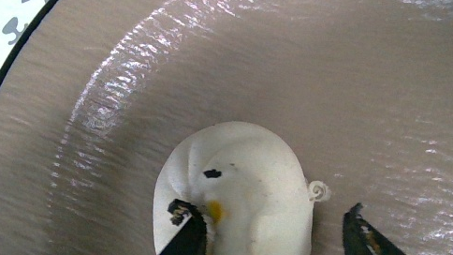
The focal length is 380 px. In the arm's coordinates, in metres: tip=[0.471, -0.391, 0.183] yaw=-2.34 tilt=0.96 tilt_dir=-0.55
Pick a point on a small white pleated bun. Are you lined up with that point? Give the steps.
Small white pleated bun: at (246, 188)
Going straight down, the gripper lands at: (268, 224)
Gap right in the image ~ -0.002 m
Gap up in the image ~ 0.006 m
Image right, in the arm's axes = (cos(yaw), sin(yaw)) = (cos(-2.34), sin(-2.34)) = (-0.696, -0.718)
Image up, in the arm's axes = (-sin(yaw), cos(yaw)) = (0.718, -0.696)
Move = gap right * image right + gap up * image up = -0.002 * (-0.696, -0.718) + 0.006 * (0.718, -0.696) = (0.006, -0.003) m
Goal = tip + move = (0.471, -0.391) + (0.006, -0.003) = (0.477, -0.394) m
Distance to move = sqrt(0.006**2 + (-0.003)**2) = 0.007 m
Lined up (within 0.02 m)? 0.007 < 0.02, so yes
